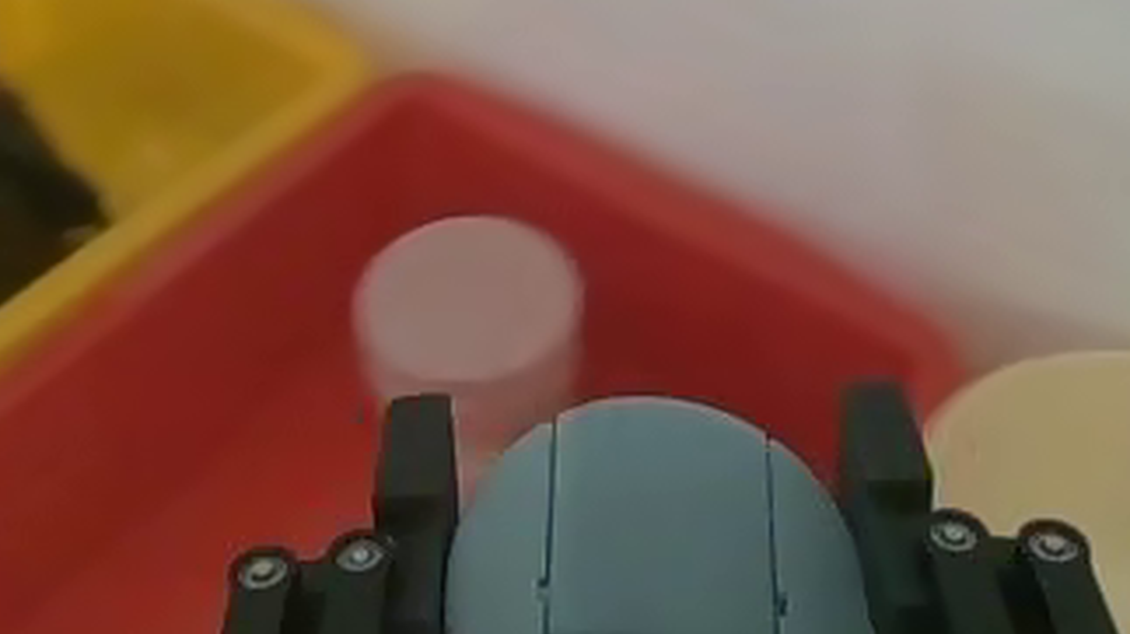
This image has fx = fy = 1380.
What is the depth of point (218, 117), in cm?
44.5
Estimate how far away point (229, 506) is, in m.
0.364
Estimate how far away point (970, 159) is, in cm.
32.4
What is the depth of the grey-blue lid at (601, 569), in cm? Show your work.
True span ≈ 4.6 cm
Opposite edges: (450, 577), (859, 557)
Apparent span = √((859 − 450)² + (577 − 557)²) = 409 px
Depth = focal length × true span ÷ apparent span = 1380 × 4.6 ÷ 409 = 15.5 cm
